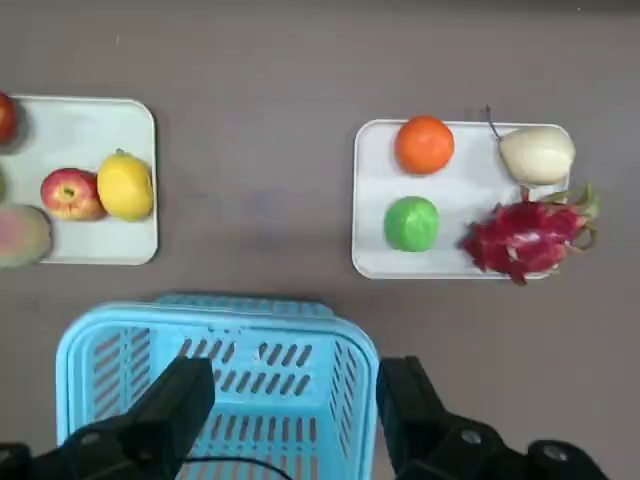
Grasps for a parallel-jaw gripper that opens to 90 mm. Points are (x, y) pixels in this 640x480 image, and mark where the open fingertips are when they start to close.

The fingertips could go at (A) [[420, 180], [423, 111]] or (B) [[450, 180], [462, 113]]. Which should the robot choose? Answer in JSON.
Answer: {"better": "A", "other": "slips"}

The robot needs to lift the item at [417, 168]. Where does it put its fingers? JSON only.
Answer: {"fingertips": [[411, 112], [433, 179]]}

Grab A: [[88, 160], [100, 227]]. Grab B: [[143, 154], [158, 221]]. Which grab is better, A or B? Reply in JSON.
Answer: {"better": "A", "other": "slips"}

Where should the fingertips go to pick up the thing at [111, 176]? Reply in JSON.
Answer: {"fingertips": [[96, 161], [104, 227]]}

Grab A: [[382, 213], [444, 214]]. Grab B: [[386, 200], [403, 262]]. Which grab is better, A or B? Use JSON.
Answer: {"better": "A", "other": "slips"}

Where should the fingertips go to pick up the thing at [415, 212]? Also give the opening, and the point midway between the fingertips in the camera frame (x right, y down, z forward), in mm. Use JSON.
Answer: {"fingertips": [[400, 256], [422, 191]], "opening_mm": 90, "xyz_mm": [117, -27, 512]}

